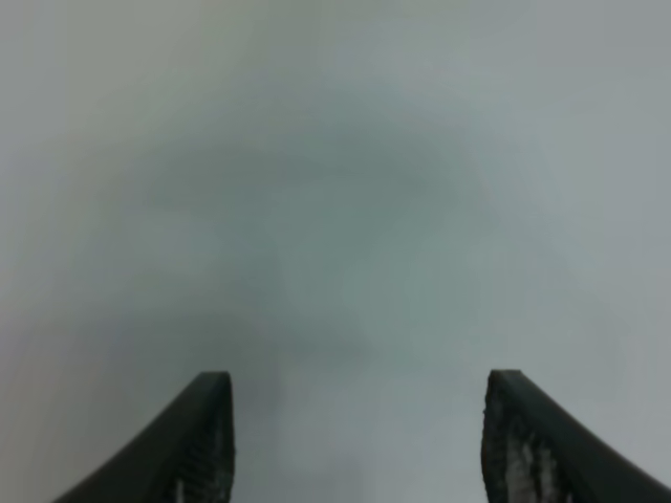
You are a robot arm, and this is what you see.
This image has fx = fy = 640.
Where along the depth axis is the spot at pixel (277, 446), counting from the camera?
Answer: ~25.8cm
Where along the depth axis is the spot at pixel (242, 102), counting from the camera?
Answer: ~32.8cm
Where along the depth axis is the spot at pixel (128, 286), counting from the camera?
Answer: ~28.5cm
